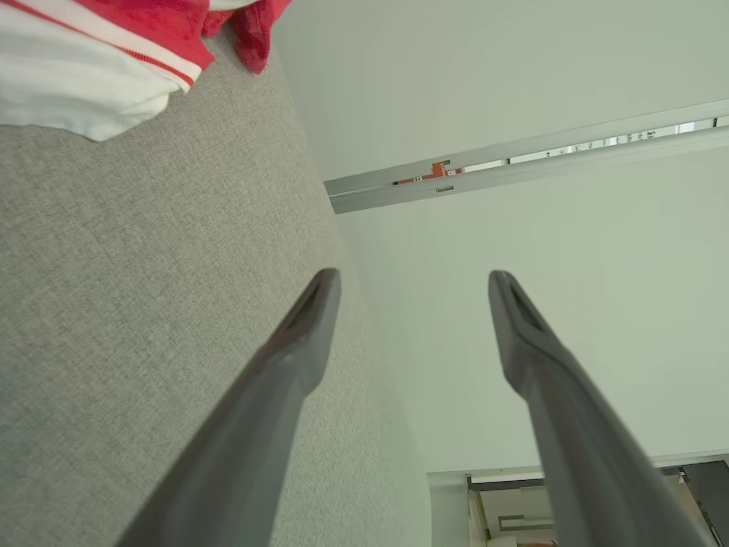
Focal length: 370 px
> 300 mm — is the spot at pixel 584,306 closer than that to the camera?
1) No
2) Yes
1)
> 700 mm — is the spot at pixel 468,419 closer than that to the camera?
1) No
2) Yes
1)
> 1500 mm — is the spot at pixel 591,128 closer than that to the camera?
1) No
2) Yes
2)
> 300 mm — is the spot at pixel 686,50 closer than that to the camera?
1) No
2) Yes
1)
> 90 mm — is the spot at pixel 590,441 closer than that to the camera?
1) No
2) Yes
2)
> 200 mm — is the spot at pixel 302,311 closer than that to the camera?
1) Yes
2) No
1)
